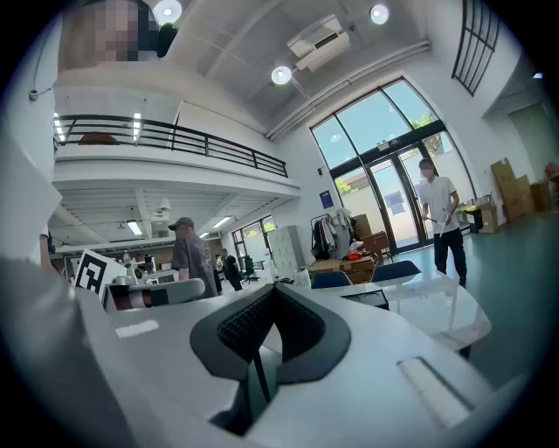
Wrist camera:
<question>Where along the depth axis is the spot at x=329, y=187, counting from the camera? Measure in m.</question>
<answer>3.330</answer>
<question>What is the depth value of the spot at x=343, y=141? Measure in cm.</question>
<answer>316.6</answer>
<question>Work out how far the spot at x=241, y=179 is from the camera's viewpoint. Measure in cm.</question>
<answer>245.4</answer>
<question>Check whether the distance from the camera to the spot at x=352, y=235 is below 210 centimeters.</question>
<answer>Nope.</answer>
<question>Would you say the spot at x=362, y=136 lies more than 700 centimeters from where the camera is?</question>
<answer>Nope.</answer>
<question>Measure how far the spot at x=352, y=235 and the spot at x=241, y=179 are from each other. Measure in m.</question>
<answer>2.664</answer>
